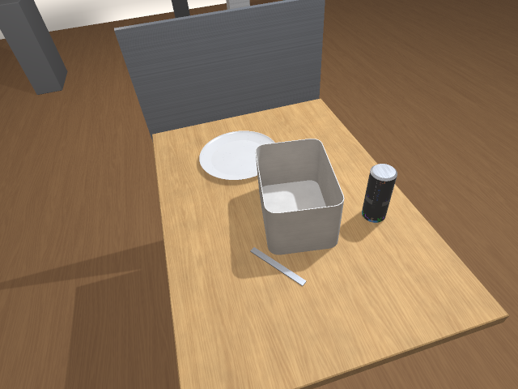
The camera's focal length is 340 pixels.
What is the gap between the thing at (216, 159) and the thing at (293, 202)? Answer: 3.1 cm
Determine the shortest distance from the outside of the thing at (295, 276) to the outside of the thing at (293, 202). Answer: 1.2 cm
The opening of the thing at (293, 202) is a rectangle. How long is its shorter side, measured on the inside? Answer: 15.1 cm
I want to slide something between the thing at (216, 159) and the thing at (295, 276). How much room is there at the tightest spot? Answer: 21.0 cm
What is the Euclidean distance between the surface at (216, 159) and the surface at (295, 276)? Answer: 43.5 cm
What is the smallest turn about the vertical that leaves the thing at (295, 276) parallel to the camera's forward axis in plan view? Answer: 46 deg
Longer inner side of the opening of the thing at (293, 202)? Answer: 21.7 cm
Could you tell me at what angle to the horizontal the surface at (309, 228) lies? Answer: 90 deg
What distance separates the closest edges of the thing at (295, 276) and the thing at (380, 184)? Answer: 21.1 cm
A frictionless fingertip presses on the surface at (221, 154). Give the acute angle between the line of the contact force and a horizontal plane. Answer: 90 deg
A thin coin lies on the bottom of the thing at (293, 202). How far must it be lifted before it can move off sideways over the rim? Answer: 12.9 cm
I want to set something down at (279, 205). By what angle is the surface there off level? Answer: 0 deg
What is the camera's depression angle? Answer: 44 deg
